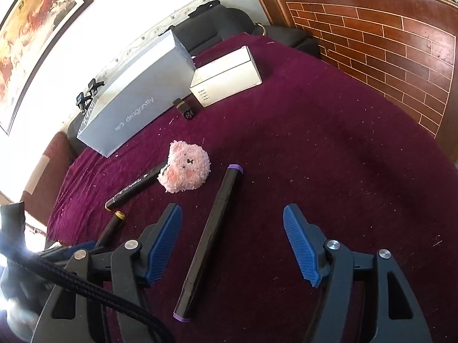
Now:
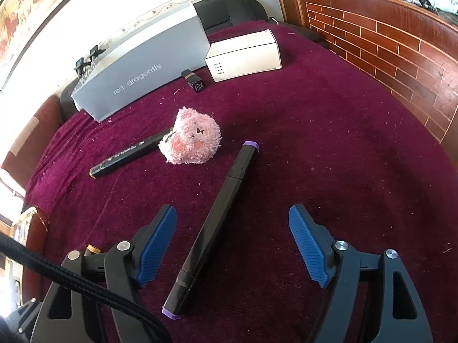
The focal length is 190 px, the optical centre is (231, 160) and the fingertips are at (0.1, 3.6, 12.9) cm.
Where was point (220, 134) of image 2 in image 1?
[209, 160]
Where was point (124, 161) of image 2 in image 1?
[134, 192]
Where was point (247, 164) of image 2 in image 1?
[232, 185]
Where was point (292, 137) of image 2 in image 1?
[273, 153]
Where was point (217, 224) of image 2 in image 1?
[211, 239]
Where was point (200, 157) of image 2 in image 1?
[193, 183]
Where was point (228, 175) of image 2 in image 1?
[217, 198]
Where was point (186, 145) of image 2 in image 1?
[179, 176]
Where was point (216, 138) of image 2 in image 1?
[205, 165]
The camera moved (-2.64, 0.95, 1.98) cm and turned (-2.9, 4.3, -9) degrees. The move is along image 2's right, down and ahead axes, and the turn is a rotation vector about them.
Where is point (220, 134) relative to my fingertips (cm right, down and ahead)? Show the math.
Same point in image 1: (209, 160)
Lens distortion: small
Corrected for the turn = (209, 160) rotated by (2.9, -4.3, 9) degrees = (195, 146)
Disparity in x = 195 − 220 = -25 px
Pixels from centre = 195 − 231 = -36 px
Depth = (focal length × move right − pixels from centre × move ahead) ÷ disparity = (190 × (-2.64) − (-36) × 1.98) ÷ (-25) = (-501.6 − (-71.28)) ÷ (-25) = -430.32 ÷ (-25) = 17.2 cm
Right of the camera = (x − centre x) × depth ÷ focal length = (220 − 231) × 17.2 ÷ 190 = -1.0 cm
Down from the camera = (y − centre y) × depth ÷ focal length = (134 − 160) × 17.2 ÷ 190 = -2.4 cm
From the fingertips = (right, down, depth) − fingertips = (-1.0, -2.4, 17.2) − (0.1, 3.6, 12.9) = (-1.1, -6.0, 4.3) cm
Between the fingers? no
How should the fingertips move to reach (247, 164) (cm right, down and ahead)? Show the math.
Same point in image 1: (232, 185)
Lens distortion: small
Corrected for the turn = (232, 185) rotated by (2.9, -4.3, 9) degrees = (215, 174)
Disparity in x = 215 − 247 = -32 px
Pixels from centre = 215 − 231 = -16 px
Depth = (focal length × move right − pixels from centre × move ahead) ÷ disparity = (190 × (-2.64) − (-16) × 1.98) ÷ (-32) = (-501.6 − (-31.68)) ÷ (-32) = -469.92 ÷ (-32) = 14.7 cm
Right of the camera = (x − centre x) × depth ÷ focal length = (247 − 231) × 14.7 ÷ 190 = 1.2 cm
Down from the camera = (y − centre y) × depth ÷ focal length = (164 − 160) × 14.7 ÷ 190 = 0.3 cm
From the fingertips = (right, down, depth) − fingertips = (1.2, 0.3, 14.7) − (0.1, 3.6, 12.9) = (1.1, -3.3, 1.8) cm
Between the fingers? no
